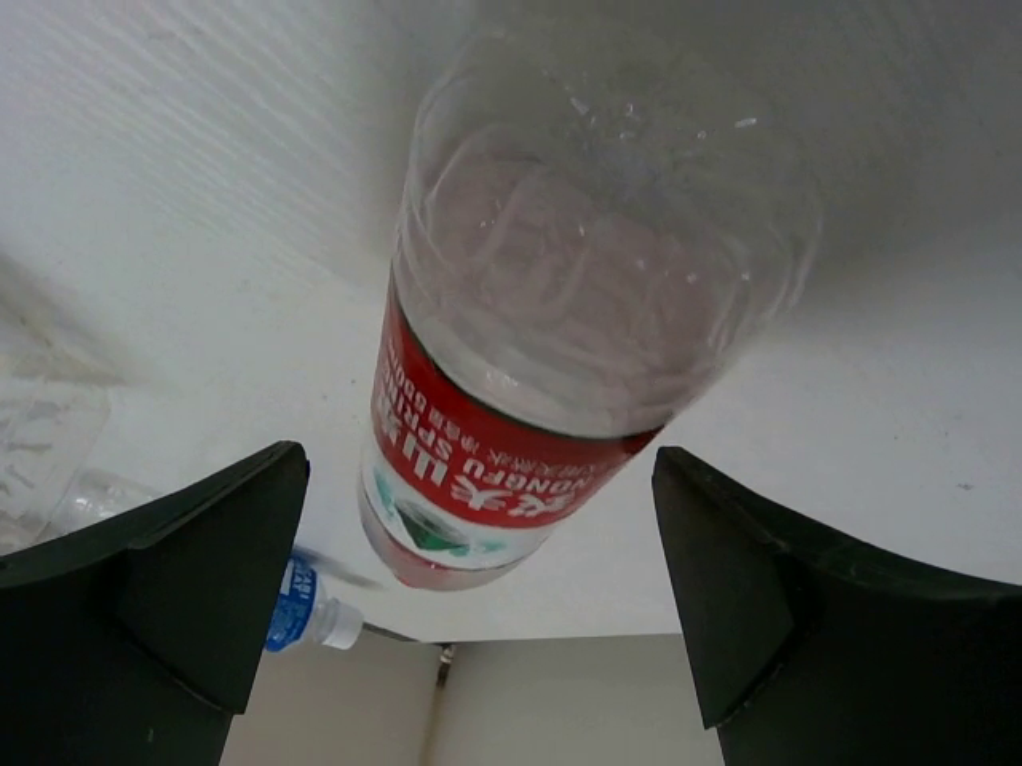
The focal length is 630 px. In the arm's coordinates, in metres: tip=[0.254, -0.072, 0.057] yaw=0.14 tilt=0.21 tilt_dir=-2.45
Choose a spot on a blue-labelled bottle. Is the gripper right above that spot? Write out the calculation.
Blue-labelled bottle: pixel (304, 608)
Going straight down, the gripper lands at: (476, 459)
Error right in the image ≈ -0.131 m
Error up in the image ≈ -0.294 m
Image right, in the arm's axes = (cos(yaw), sin(yaw)) = (cos(0.14), sin(0.14)) = (0.990, 0.140)
Image up, in the arm's axes = (-sin(yaw), cos(yaw)) = (-0.140, 0.990)
Move = error right × image right + error up × image up = -0.131 × (0.990, 0.140) + (-0.294) × (-0.140, 0.990) = (-0.089, -0.309) m
Target = tip + move = (0.254, -0.072) + (-0.089, -0.309) = (0.165, -0.381) m
Distance to move = √((-0.089)² + (-0.309)²) = 0.322 m
Lined up (within 0.02 m)? 0.322 ≥ 0.02, so no
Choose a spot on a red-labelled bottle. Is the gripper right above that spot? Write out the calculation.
Red-labelled bottle: pixel (527, 415)
Going straight down, the gripper lands at: (476, 459)
Error right in the image ≈ 0.014 m
Error up in the image ≈ 0.047 m
Image right, in the arm's axes = (cos(yaw), sin(yaw)) = (cos(0.14), sin(0.14)) = (0.990, 0.140)
Image up, in the arm's axes = (-sin(yaw), cos(yaw)) = (-0.140, 0.990)
Move = error right × image right + error up × image up = 0.014 × (0.990, 0.140) + 0.047 × (-0.140, 0.990) = (0.007, 0.048) m
Target = tip + move = (0.254, -0.072) + (0.007, 0.048) = (0.261, -0.024) m
Distance to move = √(0.007² + 0.048²) = 0.049 m
Lined up (within 0.02 m)? 0.049 ≥ 0.02, so no
